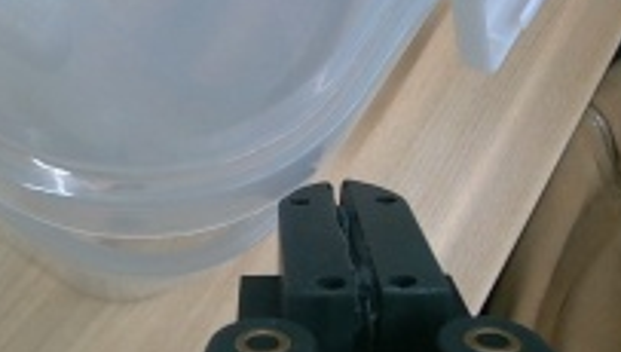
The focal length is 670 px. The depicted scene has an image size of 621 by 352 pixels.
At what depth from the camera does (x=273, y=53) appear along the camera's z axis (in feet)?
0.847

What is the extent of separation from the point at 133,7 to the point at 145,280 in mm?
99

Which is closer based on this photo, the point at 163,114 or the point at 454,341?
the point at 454,341

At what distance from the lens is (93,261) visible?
215 mm

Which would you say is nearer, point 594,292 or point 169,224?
point 169,224

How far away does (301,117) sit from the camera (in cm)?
25.4

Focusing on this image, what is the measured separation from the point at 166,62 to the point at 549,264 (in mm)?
184

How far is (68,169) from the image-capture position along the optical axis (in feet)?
0.727

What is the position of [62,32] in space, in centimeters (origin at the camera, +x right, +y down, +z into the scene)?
(-8.6, -4.9, 23.3)

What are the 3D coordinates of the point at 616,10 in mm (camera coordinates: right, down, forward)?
(139, -74, 316)

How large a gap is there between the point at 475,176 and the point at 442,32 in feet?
0.203

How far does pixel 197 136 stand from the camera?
24.0 cm

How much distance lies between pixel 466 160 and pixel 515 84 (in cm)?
4.4

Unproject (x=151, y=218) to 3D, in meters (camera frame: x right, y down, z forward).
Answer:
(-0.054, 0.015, 0.225)

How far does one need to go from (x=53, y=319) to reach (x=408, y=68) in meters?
0.164

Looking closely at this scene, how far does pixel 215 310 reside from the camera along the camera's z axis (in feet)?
0.732

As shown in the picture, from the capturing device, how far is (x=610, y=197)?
1.044 feet

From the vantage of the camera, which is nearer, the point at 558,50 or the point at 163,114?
the point at 163,114

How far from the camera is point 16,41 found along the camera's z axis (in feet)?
0.748

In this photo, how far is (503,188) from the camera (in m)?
0.272

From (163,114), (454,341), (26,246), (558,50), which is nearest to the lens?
(454,341)

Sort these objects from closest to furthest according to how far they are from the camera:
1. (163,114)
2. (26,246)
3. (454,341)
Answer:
(454,341) → (26,246) → (163,114)

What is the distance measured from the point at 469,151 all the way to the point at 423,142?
0.067ft
